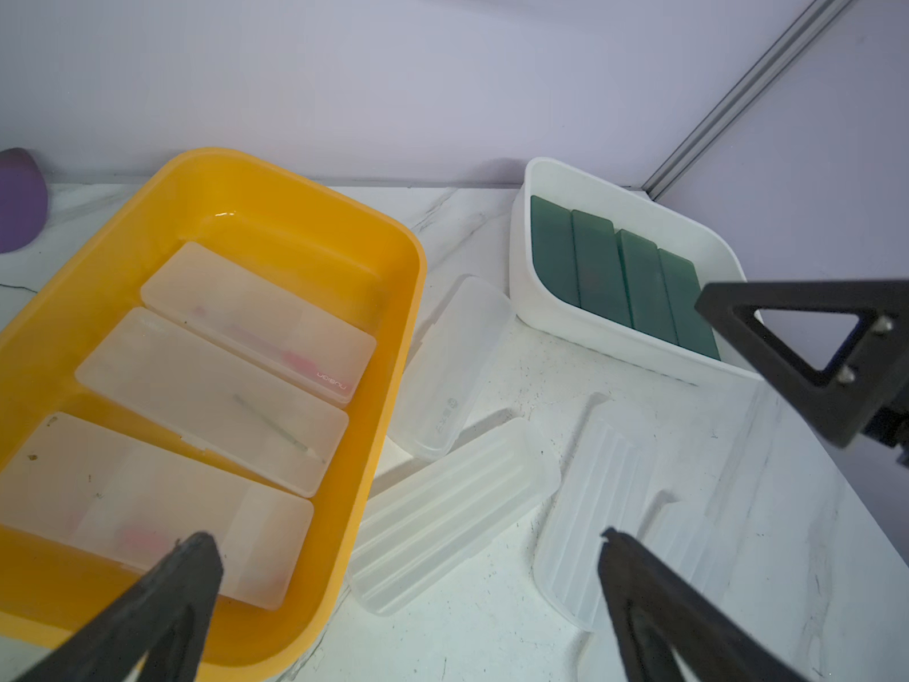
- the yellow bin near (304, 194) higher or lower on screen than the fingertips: Higher.
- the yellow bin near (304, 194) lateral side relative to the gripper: Left.
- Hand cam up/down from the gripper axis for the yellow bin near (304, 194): Up.
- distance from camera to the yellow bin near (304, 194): 39 cm.
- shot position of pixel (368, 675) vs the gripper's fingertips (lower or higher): Lower.
